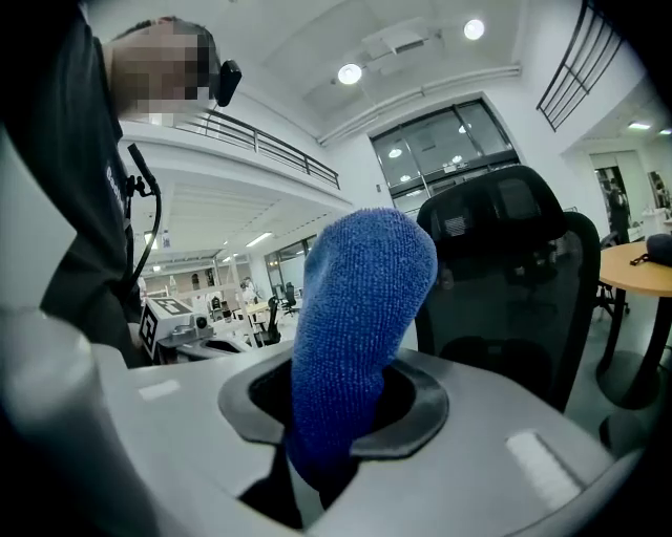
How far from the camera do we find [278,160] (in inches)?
95.70

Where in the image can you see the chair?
(516, 282)

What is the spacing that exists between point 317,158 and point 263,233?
234.0 cm

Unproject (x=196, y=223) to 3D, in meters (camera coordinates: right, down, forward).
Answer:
(-2.665, -0.727, 2.420)

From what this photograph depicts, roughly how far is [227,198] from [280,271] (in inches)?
159.14

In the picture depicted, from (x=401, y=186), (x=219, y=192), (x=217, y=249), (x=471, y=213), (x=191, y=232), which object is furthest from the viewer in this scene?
(x=401, y=186)

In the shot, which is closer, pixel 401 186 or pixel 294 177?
pixel 294 177

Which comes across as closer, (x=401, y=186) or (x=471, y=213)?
(x=471, y=213)

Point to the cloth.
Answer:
(358, 325)

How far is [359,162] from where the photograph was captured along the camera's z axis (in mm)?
3679

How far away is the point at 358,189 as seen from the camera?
3773mm

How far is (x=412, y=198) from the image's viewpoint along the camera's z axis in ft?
11.308

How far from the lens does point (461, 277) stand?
33.7 centimetres

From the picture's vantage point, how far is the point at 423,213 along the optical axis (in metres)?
0.365

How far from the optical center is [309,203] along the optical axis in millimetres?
2762

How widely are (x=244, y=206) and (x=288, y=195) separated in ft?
3.305

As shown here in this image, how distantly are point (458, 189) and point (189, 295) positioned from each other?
1768mm

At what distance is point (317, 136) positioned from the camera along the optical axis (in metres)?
3.661

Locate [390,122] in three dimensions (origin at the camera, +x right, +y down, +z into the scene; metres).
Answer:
(1.334, -3.493, 3.096)
